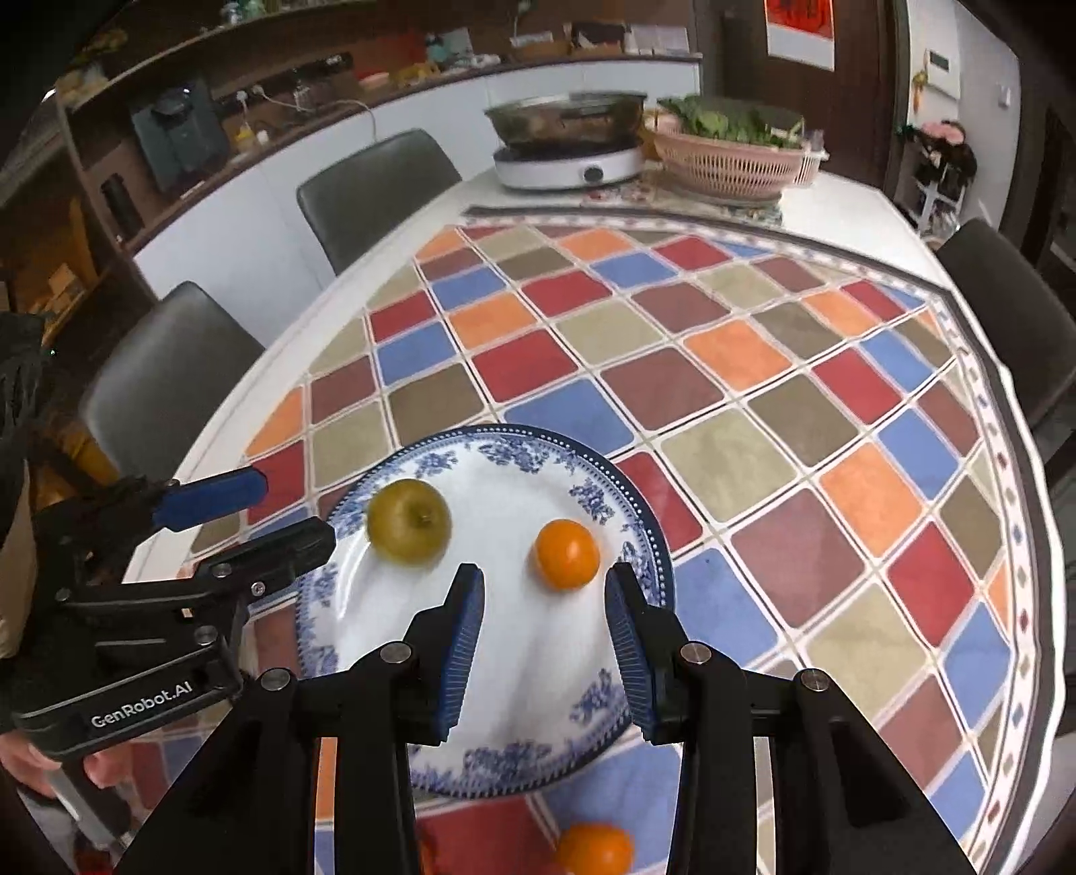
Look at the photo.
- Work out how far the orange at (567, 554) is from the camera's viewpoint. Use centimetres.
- Around 19.7 centimetres.
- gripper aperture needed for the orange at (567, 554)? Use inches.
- Somewhere near 1.3 inches.
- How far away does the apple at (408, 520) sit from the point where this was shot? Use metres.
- Approximately 0.205 metres.
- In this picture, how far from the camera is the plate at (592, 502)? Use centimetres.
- Around 23.0 centimetres.
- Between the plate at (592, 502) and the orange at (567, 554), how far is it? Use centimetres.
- Best guess: 4.3 centimetres.
